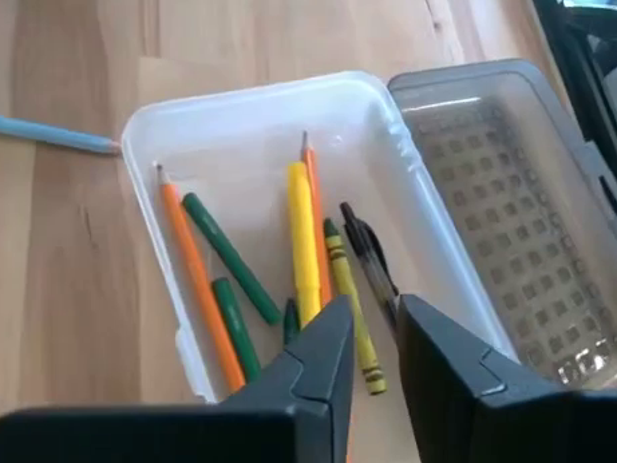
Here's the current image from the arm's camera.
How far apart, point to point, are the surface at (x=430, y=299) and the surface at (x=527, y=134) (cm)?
around 15.1 cm

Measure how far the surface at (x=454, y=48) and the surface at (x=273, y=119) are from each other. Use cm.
around 16.8 cm

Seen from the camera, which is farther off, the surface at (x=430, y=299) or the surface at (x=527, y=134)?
the surface at (x=527, y=134)

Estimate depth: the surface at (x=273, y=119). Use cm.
around 23.7 cm

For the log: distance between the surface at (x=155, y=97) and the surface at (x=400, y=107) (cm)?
around 14.5 cm

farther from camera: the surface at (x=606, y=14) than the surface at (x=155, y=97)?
yes

